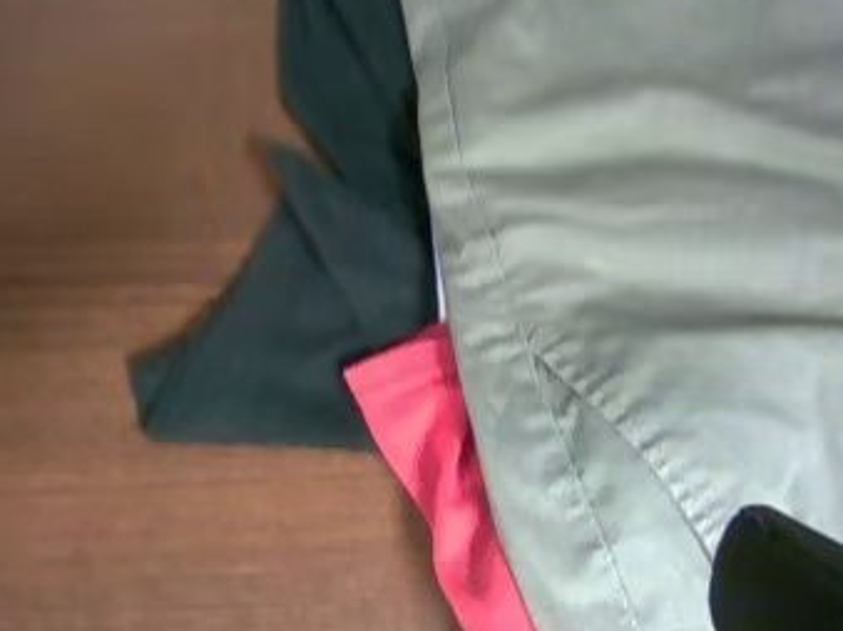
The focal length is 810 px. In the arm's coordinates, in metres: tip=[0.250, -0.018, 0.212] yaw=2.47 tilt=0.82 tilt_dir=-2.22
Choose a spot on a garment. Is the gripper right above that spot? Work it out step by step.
Garment: pixel (774, 13)
Going straight down, the gripper lands at: (350, 571)
Gap right in the image ≈ 0.188 m
Gap up in the image ≈ 0.233 m
Image right, in the arm's axes = (cos(yaw), sin(yaw)) = (cos(2.47), sin(2.47)) = (-0.783, 0.622)
Image up, in the arm's axes = (-sin(yaw), cos(yaw)) = (-0.622, -0.783)
Move = gap right × image right + gap up × image up = 0.188 × (-0.783, 0.622) + 0.233 × (-0.622, -0.783) = (-0.292, -0.066) m
New position = tip + move = (0.250, -0.018) + (-0.292, -0.066) = (-0.042, -0.084) m
Length of the move = √((-0.292)² + (-0.066)²) = 0.299 m
Lined up (within 0.02 m)? 0.299 ≥ 0.02, so no
